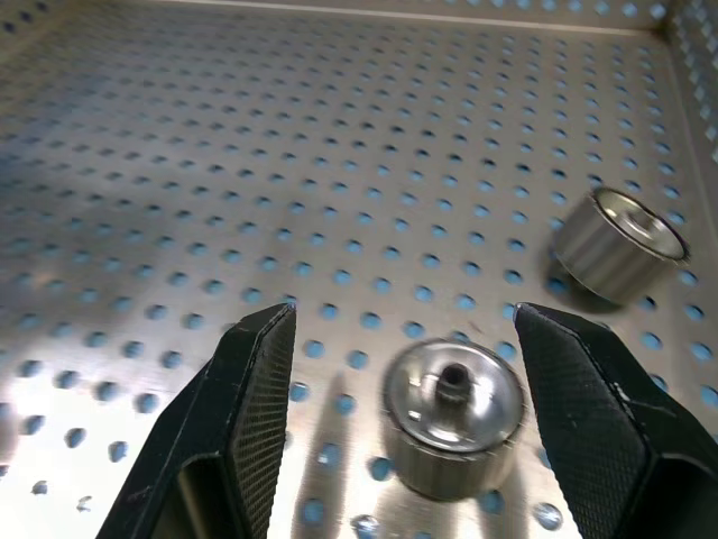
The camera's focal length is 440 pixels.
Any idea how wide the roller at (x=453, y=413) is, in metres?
0.036 m.
